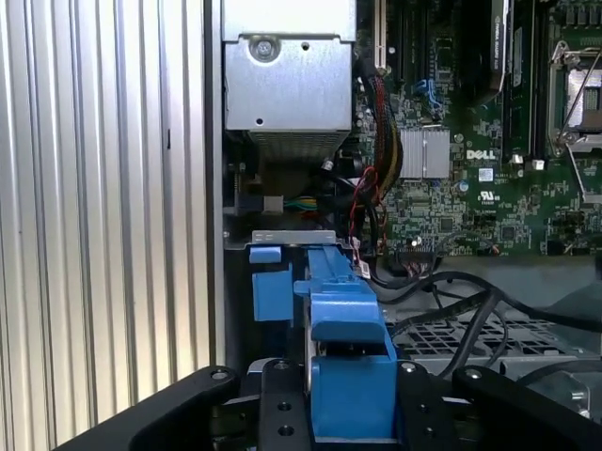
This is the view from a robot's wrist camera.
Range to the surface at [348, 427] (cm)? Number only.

9.7

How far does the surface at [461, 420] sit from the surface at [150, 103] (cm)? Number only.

34.6

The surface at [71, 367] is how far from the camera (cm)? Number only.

34.6

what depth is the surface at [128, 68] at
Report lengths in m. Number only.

0.339

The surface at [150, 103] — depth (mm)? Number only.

342

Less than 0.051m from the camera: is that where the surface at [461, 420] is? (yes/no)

No.

